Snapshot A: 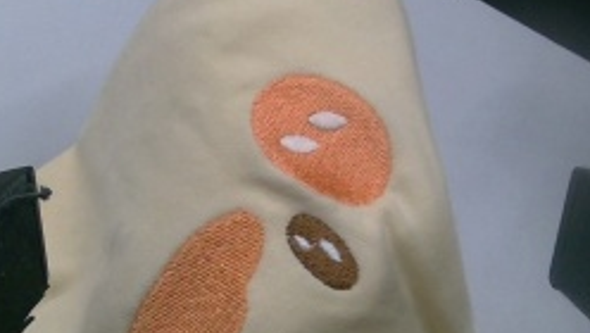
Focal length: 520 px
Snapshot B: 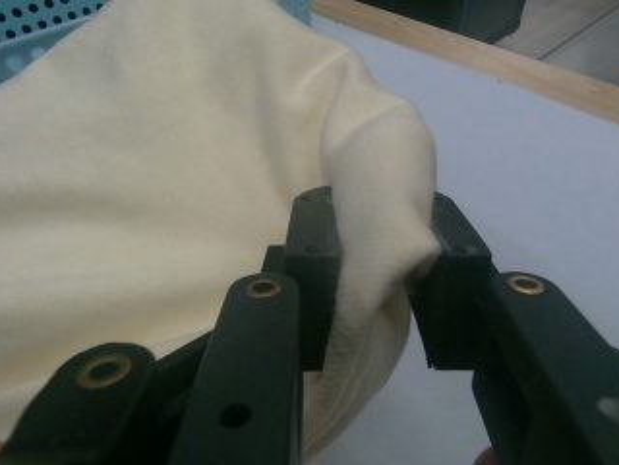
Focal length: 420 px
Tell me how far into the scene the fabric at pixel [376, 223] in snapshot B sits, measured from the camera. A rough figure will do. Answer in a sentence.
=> The distance from the camera to the fabric at pixel [376, 223] in snapshot B is 83 mm.
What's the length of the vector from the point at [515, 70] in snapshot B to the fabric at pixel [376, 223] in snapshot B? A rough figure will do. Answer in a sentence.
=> The point at [515, 70] in snapshot B and the fabric at pixel [376, 223] in snapshot B are 412 mm apart.
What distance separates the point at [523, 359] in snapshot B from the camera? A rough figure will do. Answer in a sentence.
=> From where the picture was taken, the point at [523, 359] in snapshot B is about 59 mm away.
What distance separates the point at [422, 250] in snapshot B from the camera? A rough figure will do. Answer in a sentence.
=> Relative to the camera, the point at [422, 250] in snapshot B sits at a depth of 77 mm.
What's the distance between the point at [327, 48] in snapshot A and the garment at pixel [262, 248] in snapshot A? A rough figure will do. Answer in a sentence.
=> The garment at pixel [262, 248] in snapshot A lies at a distance from the point at [327, 48] in snapshot A of about 48 mm.
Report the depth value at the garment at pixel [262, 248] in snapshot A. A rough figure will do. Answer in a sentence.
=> Seen from the camera, the garment at pixel [262, 248] in snapshot A lies at a depth of 96 mm.
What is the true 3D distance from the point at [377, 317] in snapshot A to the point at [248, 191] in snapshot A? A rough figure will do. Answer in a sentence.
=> Taking depth into account, the point at [377, 317] in snapshot A and the point at [248, 191] in snapshot A are 34 mm apart.
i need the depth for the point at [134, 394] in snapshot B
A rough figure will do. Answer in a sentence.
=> Judging by eye, the point at [134, 394] in snapshot B is 56 mm from the camera.
